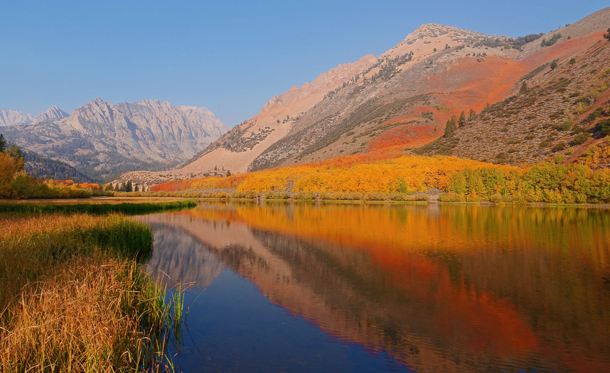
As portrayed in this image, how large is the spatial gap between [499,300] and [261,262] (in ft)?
38.8

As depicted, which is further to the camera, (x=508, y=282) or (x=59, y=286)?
(x=508, y=282)

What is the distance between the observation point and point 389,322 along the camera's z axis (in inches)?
505

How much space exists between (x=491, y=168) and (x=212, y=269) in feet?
263

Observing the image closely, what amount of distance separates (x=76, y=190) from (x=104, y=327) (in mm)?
74960

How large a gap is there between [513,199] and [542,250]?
60589 mm

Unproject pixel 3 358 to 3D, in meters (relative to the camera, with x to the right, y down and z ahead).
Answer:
(-4.63, 2.68, 4.63)

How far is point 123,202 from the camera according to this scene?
56.6 m

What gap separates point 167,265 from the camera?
19899mm

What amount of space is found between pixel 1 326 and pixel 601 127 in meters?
107

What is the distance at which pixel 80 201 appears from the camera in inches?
1991

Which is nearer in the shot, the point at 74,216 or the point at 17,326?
the point at 17,326

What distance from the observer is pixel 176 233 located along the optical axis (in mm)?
34100

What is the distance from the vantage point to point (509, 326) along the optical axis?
13.4m

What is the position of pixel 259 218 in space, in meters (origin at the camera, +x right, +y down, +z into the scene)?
(-7.76, 4.85, 55.47)

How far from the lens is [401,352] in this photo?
1049 cm

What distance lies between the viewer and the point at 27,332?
5352 millimetres

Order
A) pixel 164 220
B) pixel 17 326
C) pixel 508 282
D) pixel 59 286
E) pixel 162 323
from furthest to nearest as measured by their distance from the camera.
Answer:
pixel 164 220 > pixel 508 282 > pixel 162 323 > pixel 59 286 > pixel 17 326

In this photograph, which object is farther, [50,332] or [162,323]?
[162,323]

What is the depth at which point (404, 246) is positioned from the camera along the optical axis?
94.2 ft

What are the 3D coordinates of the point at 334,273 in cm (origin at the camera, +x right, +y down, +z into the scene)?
(97, 441, 1980)

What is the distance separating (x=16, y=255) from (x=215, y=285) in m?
8.75

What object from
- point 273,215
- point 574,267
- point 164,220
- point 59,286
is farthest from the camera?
point 273,215
